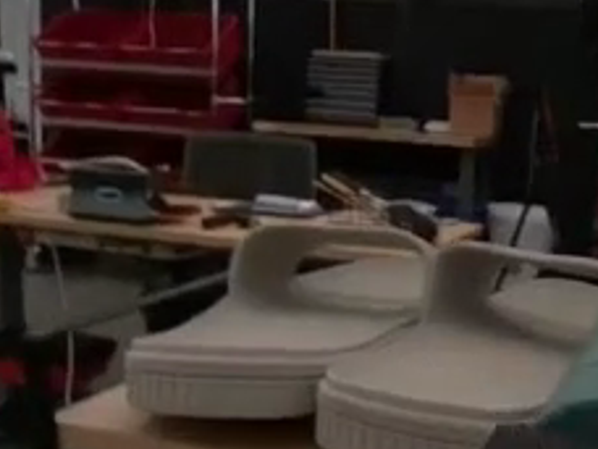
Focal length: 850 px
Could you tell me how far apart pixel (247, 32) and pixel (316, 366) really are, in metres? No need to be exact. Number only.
4.89

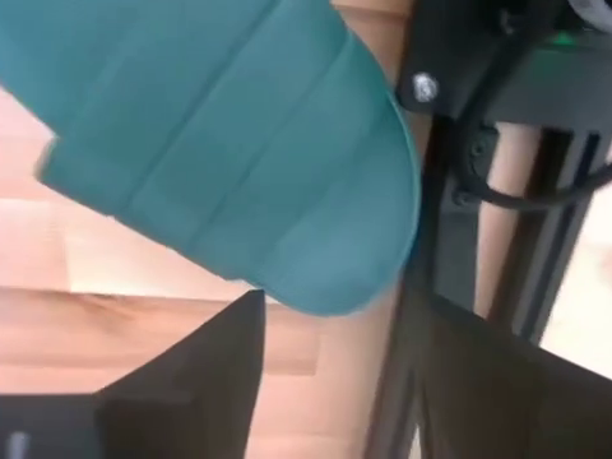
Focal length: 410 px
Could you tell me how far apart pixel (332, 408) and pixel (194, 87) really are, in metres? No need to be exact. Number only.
0.19

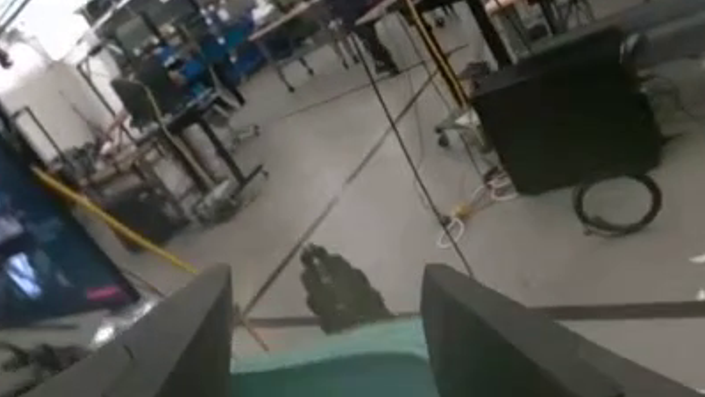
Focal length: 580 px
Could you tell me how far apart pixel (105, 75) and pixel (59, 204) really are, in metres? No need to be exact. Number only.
3.65

